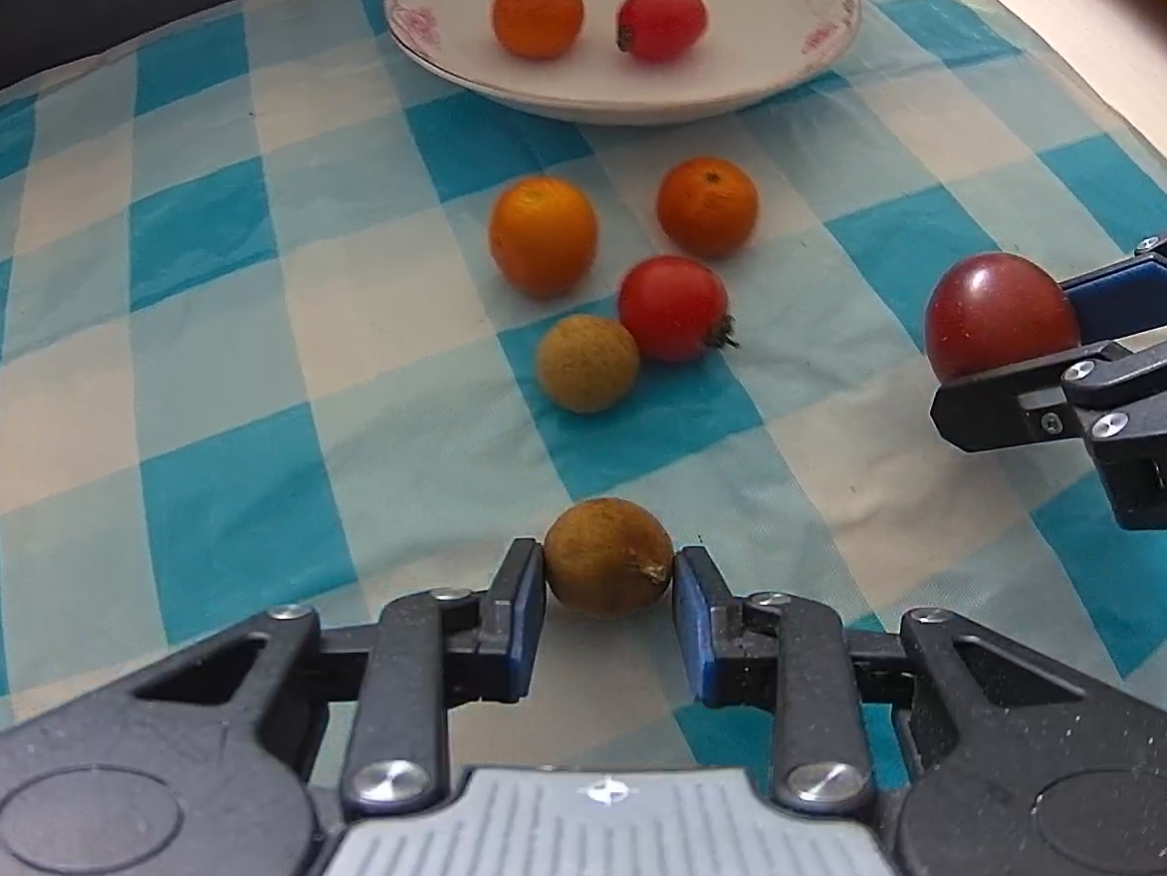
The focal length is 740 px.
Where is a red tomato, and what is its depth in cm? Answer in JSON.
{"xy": [668, 301], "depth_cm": 18.8}
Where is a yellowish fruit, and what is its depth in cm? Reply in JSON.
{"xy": [607, 552], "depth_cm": 14.3}
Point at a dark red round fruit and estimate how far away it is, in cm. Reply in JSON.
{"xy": [995, 310], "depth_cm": 15.6}
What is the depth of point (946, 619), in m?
0.092
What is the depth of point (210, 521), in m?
0.173
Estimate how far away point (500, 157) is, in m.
0.244
